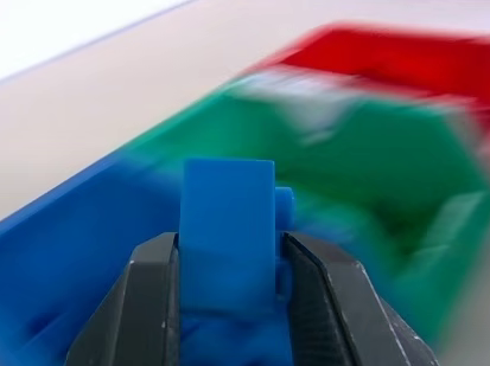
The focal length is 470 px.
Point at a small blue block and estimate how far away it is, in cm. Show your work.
Position in the image: (230, 233)
Opposite edges: (228, 159), (228, 309)
Apparent span = 309 - 159 = 150 px
True span ≈ 3.0 cm
Depth = focal length × true span / apparent span = 470 × 3.0 / 150 = 9.4 cm
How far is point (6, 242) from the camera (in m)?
0.213
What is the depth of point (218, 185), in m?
0.094
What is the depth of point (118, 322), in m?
0.067
